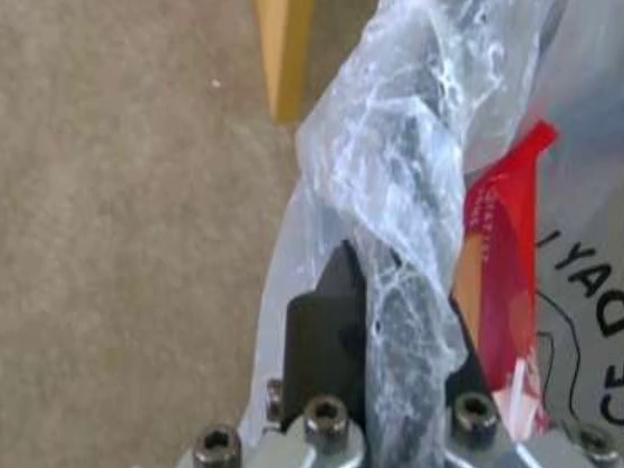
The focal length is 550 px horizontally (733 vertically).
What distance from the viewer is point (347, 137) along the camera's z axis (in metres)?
0.12

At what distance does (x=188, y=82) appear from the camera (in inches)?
24.10

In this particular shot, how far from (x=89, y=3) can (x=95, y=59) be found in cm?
6.5

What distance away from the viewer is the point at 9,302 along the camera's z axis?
1.567ft

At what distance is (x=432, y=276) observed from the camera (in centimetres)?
10.8

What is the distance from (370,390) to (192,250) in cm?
44.6

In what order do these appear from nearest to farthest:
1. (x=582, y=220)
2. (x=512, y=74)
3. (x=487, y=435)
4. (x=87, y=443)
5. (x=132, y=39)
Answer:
(x=487, y=435)
(x=512, y=74)
(x=582, y=220)
(x=87, y=443)
(x=132, y=39)

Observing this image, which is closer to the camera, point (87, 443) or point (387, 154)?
point (387, 154)

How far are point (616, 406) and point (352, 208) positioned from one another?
202 mm

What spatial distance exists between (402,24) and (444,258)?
0.04 m

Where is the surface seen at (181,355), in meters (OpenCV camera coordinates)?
(-0.118, 0.083, 0.488)

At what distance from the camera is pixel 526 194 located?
0.614ft

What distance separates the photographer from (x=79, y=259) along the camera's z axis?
1.672ft

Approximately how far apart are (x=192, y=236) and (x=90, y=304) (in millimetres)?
105

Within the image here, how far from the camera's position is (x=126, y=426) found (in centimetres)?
45.6

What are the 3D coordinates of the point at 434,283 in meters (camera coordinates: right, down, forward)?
(0.024, 0.007, 0.107)

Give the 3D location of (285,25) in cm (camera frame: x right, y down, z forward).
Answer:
(-2.6, -15.2, 54.2)

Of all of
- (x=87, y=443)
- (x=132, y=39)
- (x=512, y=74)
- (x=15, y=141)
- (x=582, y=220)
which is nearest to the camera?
(x=512, y=74)

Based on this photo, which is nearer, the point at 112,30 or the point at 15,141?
the point at 15,141

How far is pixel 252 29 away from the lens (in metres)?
0.66

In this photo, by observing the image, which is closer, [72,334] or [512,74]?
[512,74]

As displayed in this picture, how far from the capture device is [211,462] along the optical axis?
0.305ft

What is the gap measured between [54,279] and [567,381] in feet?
1.42
